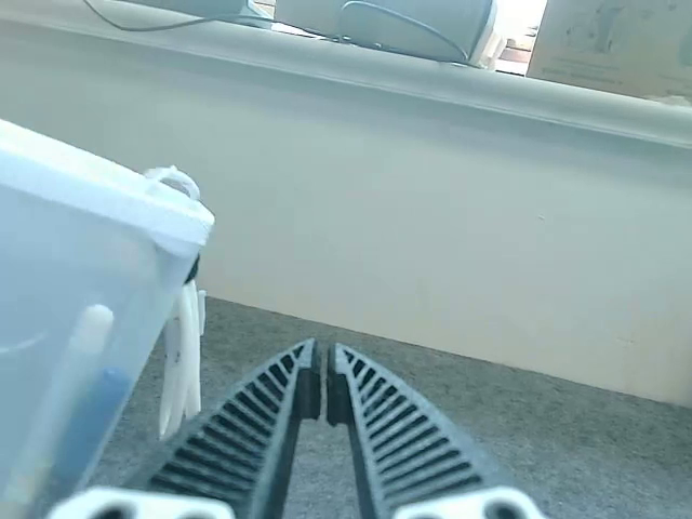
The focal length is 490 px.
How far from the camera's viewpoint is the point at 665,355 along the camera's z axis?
1.528 feet

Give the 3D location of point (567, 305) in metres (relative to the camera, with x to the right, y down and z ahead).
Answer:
(0.198, 0.043, 0.465)

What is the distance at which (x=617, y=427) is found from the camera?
1.428ft

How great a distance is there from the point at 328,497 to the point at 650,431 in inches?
12.08

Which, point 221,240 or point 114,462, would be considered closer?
point 114,462

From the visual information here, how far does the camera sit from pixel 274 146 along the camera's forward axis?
46.6 cm

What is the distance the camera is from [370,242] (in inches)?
18.87

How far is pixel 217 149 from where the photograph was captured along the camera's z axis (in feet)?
1.559

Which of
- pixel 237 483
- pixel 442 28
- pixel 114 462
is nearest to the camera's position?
pixel 237 483

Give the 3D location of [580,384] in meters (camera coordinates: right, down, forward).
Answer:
(0.221, 0.125, 0.491)

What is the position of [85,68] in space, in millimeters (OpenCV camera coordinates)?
(-261, -182, 465)

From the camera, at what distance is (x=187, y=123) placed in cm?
47.1

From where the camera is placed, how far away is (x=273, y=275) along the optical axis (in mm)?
500

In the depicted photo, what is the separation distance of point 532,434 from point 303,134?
33.3cm

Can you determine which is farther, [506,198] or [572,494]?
[506,198]

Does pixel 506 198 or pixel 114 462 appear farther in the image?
pixel 506 198

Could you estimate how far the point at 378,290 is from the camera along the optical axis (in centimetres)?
49.0

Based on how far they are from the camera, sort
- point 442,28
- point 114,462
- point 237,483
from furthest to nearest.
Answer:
point 442,28
point 114,462
point 237,483

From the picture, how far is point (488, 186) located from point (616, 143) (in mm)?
111

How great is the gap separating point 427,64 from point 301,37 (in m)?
0.110

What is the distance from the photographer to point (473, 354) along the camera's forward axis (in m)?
0.492

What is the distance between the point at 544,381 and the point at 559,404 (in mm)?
36

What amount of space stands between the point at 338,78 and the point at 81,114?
0.261 m
